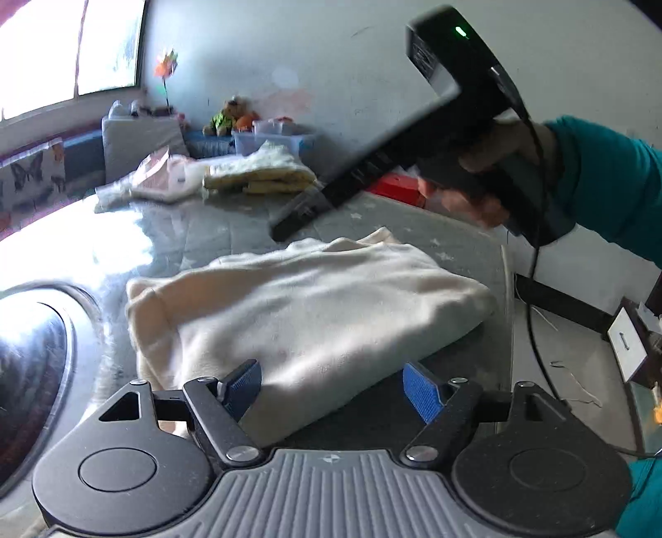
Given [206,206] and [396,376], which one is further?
[206,206]

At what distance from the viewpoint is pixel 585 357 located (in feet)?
3.865

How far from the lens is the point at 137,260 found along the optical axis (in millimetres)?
285

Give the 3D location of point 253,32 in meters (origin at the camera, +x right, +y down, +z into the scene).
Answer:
(-0.505, -1.658, 1.406)

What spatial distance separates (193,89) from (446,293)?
2.473 metres

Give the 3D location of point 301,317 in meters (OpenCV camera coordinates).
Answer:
(-0.022, 0.019, 0.211)

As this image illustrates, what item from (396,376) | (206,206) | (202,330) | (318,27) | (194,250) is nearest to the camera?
(202,330)

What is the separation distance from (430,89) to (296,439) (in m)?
1.626

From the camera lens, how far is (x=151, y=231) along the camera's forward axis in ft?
1.121

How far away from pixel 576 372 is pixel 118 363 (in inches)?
65.06

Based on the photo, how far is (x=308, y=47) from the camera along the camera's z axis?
136.4 cm

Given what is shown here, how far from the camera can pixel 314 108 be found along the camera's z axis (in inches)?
61.31

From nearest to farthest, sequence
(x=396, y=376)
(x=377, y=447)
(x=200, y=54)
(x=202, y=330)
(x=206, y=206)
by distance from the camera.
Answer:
(x=377, y=447) → (x=202, y=330) → (x=396, y=376) → (x=206, y=206) → (x=200, y=54)

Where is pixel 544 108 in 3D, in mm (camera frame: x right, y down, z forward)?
(1012, -871, 1010)

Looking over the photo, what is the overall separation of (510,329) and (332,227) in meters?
0.247

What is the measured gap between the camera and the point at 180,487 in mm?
46

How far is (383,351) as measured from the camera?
0.186 meters

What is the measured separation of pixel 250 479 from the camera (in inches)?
2.00

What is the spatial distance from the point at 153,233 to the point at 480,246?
449mm

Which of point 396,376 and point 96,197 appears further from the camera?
point 96,197

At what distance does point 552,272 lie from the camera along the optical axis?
136.2 cm

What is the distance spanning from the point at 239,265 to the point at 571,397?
143.0 cm

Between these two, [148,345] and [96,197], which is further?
[96,197]
